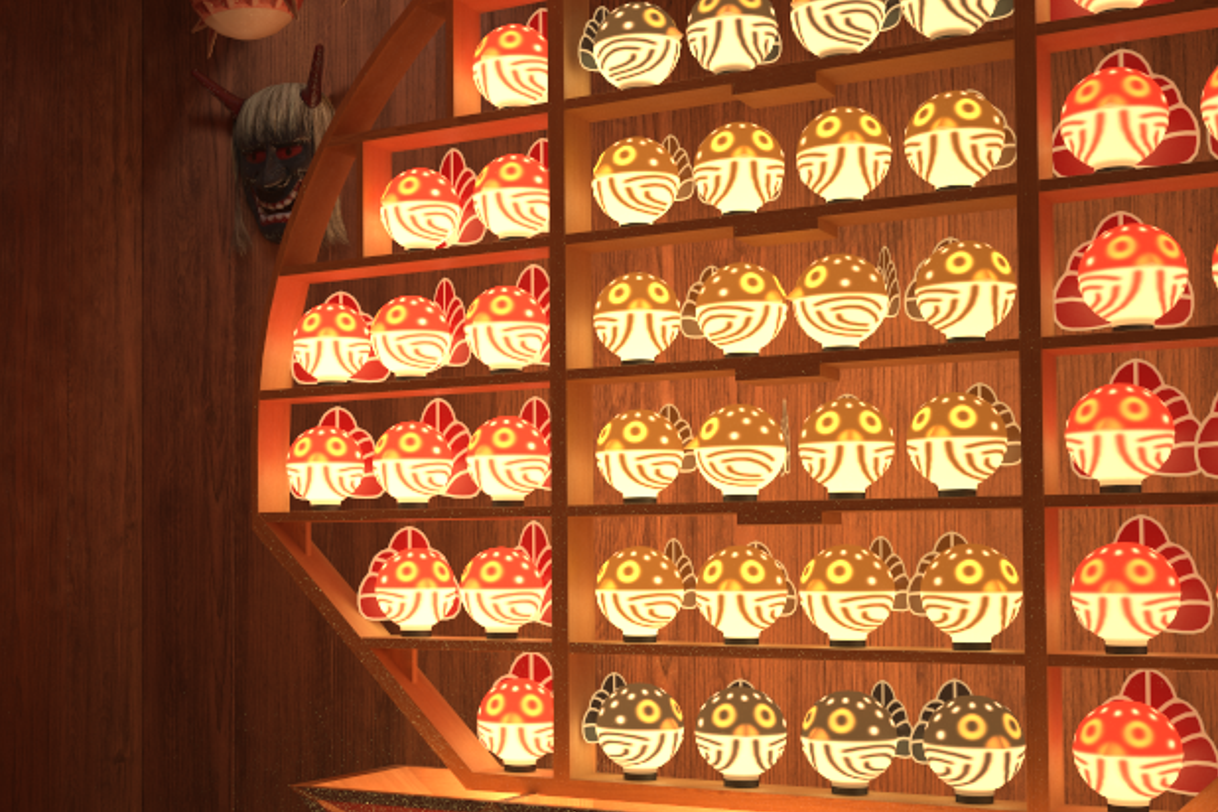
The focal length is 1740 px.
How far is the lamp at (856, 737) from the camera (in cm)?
260.9
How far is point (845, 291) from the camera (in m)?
2.57
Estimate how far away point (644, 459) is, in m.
2.73
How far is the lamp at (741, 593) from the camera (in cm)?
269.9
